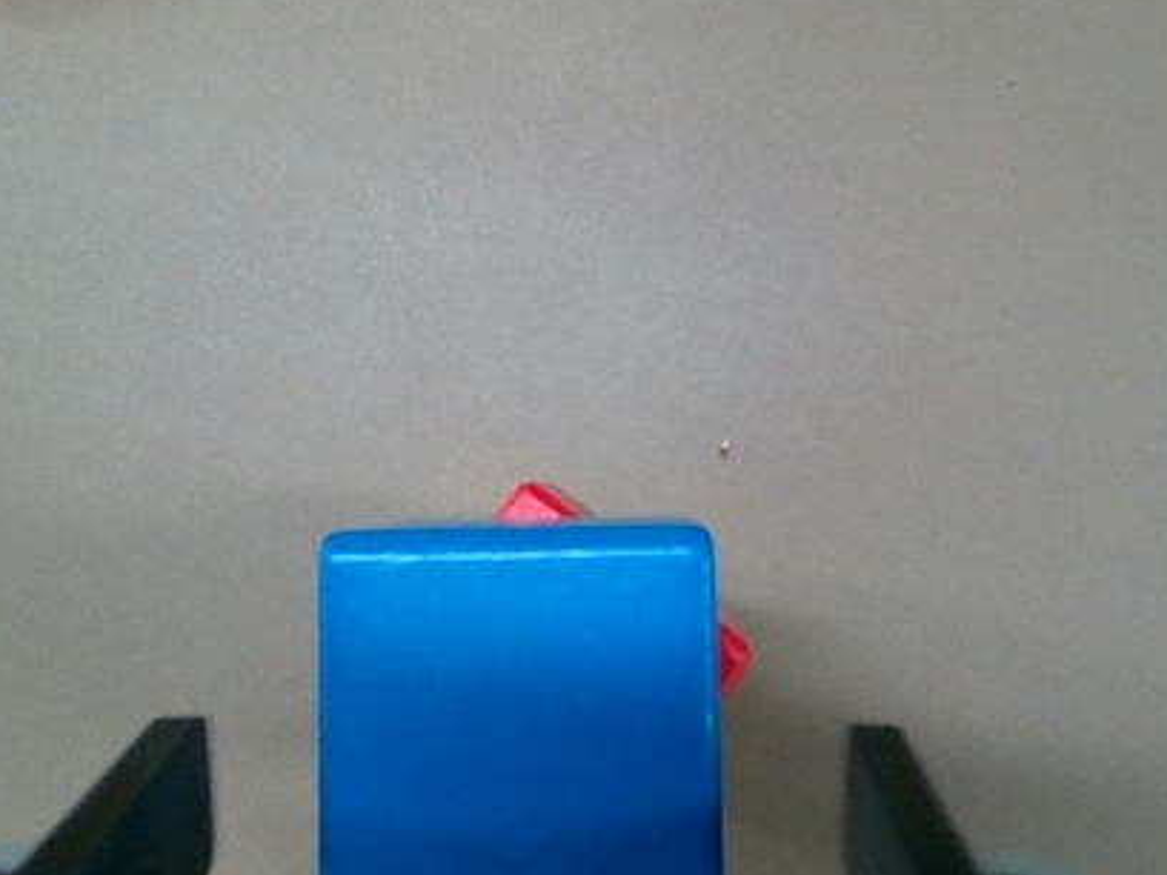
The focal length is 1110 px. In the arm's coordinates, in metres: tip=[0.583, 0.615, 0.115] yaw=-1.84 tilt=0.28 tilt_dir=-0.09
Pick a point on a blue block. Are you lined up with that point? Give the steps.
Blue block: pixel (516, 724)
Going straight down, the gripper lands at: (540, 756)
Offset right in the image ≈ 0.001 m
Offset up in the image ≈ 0.011 m
Image right, in the arm's axes = (cos(yaw), sin(yaw)) = (cos(-1.84), sin(-1.84)) = (-0.266, -0.964)
Image up, in the arm's axes = (-sin(yaw), cos(yaw)) = (0.964, -0.266)
Move = offset right * image right + offset up * image up = 0.001 * (-0.266, -0.964) + 0.011 * (0.964, -0.266) = (0.010, -0.004) m
New position = tip + move = (0.583, 0.615) + (0.010, -0.004) = (0.593, 0.611) m
Distance to move = sqrt(0.010^2 + (-0.004)^2) = 0.011 m
Lined up (within 0.02 m)? 0.011 < 0.02, so yes
